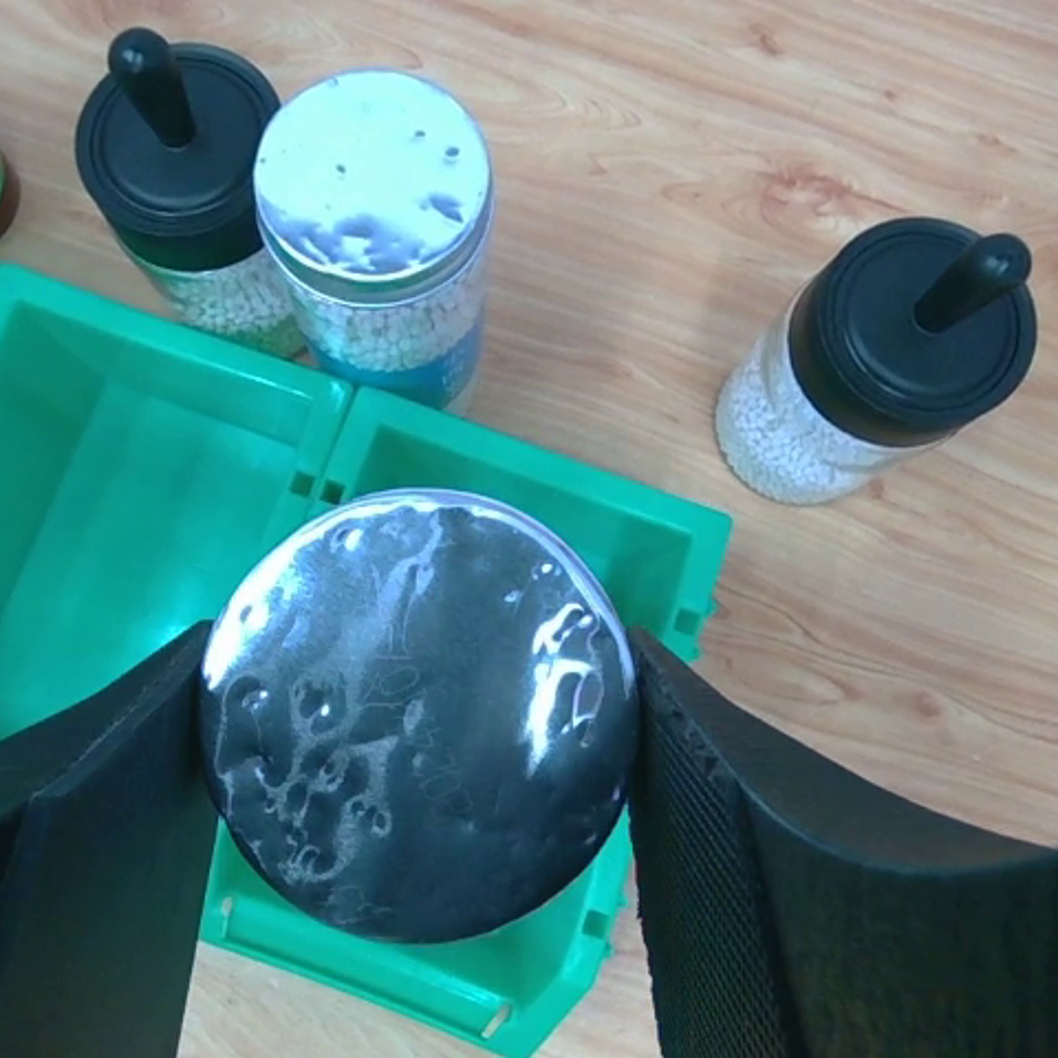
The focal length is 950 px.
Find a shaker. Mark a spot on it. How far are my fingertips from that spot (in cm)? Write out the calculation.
Where the fingertips would meet: pixel (423, 647), depth: about 14.9 cm
Shaker: pixel (893, 353), depth: about 25.9 cm
Ahead = object depth - fingertip depth = 25.9 - 14.9 = 11.0 cm
Right of the fingertips: about 12.5 cm
Down from the fingertips: about -6.6 cm
Straight-line distance = sqrt(ahead^2 + right^2 + down^2) = sqrt(11.0^2 + 12.5^2 + (-6.6)^2) = 17.9 cm
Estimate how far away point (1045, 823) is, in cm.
34.2
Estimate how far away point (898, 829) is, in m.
0.071
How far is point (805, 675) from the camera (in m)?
0.351
